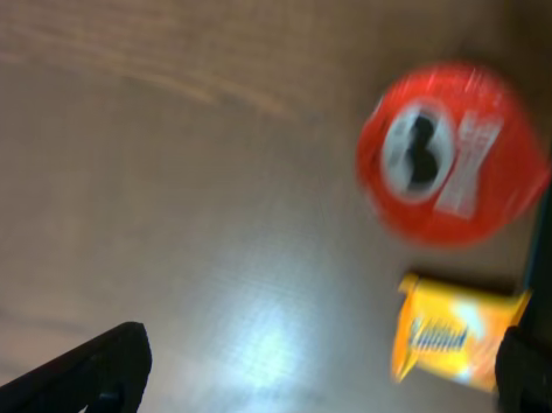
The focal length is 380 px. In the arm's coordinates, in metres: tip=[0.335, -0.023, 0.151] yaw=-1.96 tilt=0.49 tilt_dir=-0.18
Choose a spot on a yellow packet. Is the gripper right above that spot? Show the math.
Yellow packet: pixel (455, 320)
Going straight down, the gripper lands at: (344, 265)
Gap right in the image: about 0.067 m
Gap up in the image: about -0.028 m
Image right, in the arm's axes = (cos(yaw), sin(yaw)) = (cos(-1.96), sin(-1.96)) = (-0.379, -0.925)
Image up, in the arm's axes = (-sin(yaw), cos(yaw)) = (0.925, -0.379)
Move = gap right * image right + gap up * image up = 0.067 * (-0.379, -0.925) + (-0.028) * (0.925, -0.379) = (-0.051, -0.051) m
Goal = tip + move = (0.335, -0.023) + (-0.051, -0.051) = (0.284, -0.074) m
Distance to move = sqrt((-0.051)^2 + (-0.051)^2) = 0.072 m
Lined up (within 0.02 m)? 0.072 >= 0.02, so no
